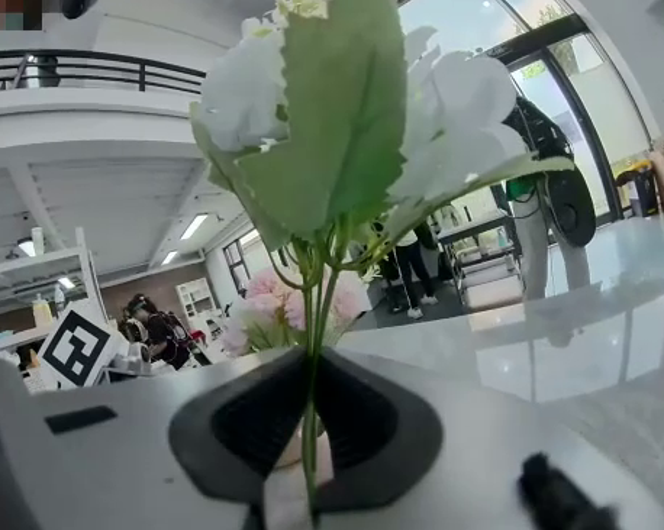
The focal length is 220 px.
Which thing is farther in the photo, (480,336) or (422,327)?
(422,327)

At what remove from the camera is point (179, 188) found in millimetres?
2627

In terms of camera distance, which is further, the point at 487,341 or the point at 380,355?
the point at 380,355

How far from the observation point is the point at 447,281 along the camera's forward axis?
280.6 cm

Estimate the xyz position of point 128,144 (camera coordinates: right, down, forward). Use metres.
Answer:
(-1.683, -0.969, 1.203)

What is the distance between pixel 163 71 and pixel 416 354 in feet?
11.47

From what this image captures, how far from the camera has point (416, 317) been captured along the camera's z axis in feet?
8.04

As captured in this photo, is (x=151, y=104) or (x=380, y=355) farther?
(x=151, y=104)

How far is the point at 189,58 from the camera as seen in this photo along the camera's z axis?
1.97m

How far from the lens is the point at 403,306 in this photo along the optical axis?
284.7 centimetres

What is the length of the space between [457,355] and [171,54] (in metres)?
4.21

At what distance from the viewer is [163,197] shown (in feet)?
8.62

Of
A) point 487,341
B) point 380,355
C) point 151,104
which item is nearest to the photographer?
point 487,341

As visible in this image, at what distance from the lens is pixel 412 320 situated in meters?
2.44

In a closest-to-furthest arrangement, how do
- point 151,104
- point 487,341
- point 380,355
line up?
point 487,341 → point 380,355 → point 151,104

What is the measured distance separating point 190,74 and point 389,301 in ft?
13.48

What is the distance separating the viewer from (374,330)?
0.73 m

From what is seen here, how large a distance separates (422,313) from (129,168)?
150.19 inches

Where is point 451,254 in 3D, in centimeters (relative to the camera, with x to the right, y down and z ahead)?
(145.7, -10.9, 253.0)

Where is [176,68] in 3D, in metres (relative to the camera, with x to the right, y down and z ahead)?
(-1.892, -2.393, 1.666)

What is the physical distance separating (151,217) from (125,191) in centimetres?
95.8

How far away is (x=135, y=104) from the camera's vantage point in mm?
1124

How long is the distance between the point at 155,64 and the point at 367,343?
342.1 cm
